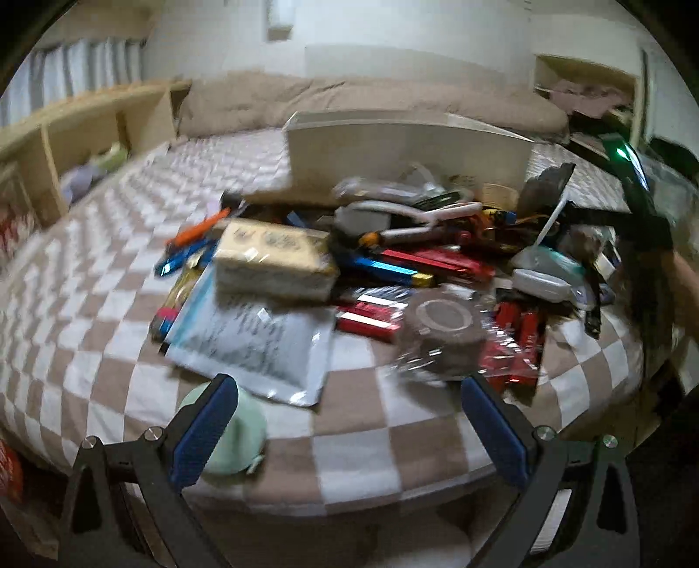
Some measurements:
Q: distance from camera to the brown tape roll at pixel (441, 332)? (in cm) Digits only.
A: 12.5
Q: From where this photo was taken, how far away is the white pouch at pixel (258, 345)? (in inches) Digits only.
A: 5.6
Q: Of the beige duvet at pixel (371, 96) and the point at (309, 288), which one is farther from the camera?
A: beige duvet at pixel (371, 96)
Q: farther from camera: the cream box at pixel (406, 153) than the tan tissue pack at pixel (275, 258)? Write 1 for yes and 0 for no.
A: 1
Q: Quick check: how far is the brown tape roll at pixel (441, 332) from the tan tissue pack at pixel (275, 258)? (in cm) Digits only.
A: 9.9
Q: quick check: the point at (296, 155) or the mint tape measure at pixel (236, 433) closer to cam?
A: mint tape measure at pixel (236, 433)
